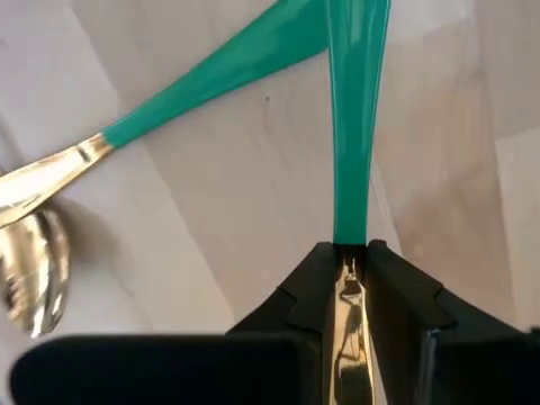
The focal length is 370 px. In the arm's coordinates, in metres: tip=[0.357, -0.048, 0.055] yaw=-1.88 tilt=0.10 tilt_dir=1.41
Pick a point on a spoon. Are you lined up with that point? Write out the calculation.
Spoon: pixel (28, 246)
Going straight down, the gripper lands at: (349, 263)
Gap right in the image ~ -0.143 m
Gap up in the image ~ -0.023 m (measured in the arm's xy plane; from this camera angle, the point appears above the landing spot)
Image right, in the arm's axes = (cos(yaw), sin(yaw)) = (cos(-1.88), sin(-1.88)) = (-0.304, -0.953)
Image up, in the arm's axes = (-sin(yaw), cos(yaw)) = (0.953, -0.304)
Move = gap right * image right + gap up * image up = -0.143 * (-0.304, -0.953) + (-0.023) * (0.953, -0.304) = (0.022, 0.143) m
Target = tip + move = (0.357, -0.048) + (0.022, 0.143) = (0.379, 0.095) m
Distance to move = sqrt(0.022**2 + 0.143**2) = 0.145 m
Lined up (within 0.02 m)? 0.145 >= 0.02, so no
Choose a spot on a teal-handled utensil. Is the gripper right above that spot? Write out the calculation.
Teal-handled utensil: pixel (284, 38)
Going straight down, the gripper lands at: (349, 263)
Gap right in the image ~ -0.028 m
Gap up in the image ~ 0.064 m
Image right, in the arm's axes = (cos(yaw), sin(yaw)) = (cos(-1.88), sin(-1.88)) = (-0.304, -0.953)
Image up, in the arm's axes = (-sin(yaw), cos(yaw)) = (0.953, -0.304)
Move = gap right * image right + gap up * image up = -0.028 * (-0.304, -0.953) + 0.064 * (0.953, -0.304) = (0.070, 0.007) m
Target = tip + move = (0.357, -0.048) + (0.070, 0.007) = (0.427, -0.041) m
Distance to move = sqrt(0.070**2 + 0.007**2) = 0.070 m
Lined up (within 0.02 m)? 0.070 >= 0.02, so no
